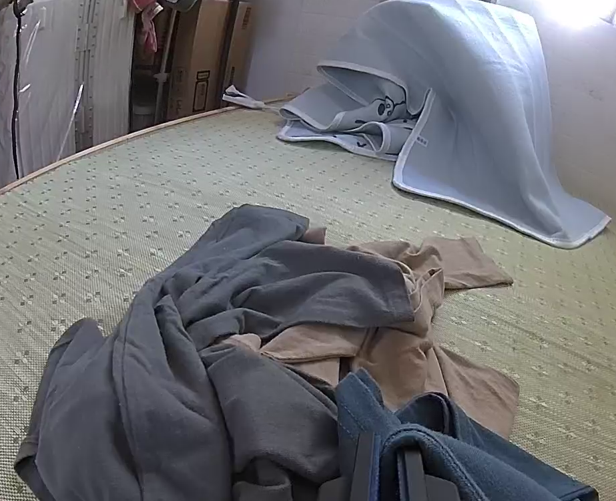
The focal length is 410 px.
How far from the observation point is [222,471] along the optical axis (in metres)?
0.153

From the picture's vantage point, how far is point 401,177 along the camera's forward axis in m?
0.726

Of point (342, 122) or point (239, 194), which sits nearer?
point (239, 194)

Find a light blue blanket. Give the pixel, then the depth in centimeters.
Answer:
(478, 111), 76.1 centimeters

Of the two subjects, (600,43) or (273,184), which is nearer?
(273,184)

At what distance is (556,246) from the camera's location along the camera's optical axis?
2.023 ft

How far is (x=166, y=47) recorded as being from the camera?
1146mm

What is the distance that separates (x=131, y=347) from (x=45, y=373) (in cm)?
12.7

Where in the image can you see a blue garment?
[498,492]

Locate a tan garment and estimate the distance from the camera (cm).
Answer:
[411,345], 29.6 cm

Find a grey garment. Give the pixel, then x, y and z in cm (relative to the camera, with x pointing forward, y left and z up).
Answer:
[177, 385], at (18.5, 6.5, -6.2)

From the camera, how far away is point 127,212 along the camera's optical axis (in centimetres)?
49.9

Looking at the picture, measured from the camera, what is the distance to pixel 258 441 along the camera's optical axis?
15.5 cm

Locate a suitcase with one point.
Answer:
(57,78)

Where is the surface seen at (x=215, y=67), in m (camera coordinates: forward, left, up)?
(1.249, 0.322, 0.613)

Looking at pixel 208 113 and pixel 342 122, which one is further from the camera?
pixel 208 113

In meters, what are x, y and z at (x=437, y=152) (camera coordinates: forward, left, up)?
(0.801, -0.254, 0.208)

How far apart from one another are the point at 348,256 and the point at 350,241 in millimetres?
163

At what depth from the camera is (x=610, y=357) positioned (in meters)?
0.378

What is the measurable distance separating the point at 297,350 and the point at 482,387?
0.163 metres

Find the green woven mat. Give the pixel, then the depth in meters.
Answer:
(57, 225), 0.459 meters

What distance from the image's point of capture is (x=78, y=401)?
0.560 ft

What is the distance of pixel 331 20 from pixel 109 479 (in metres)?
1.382
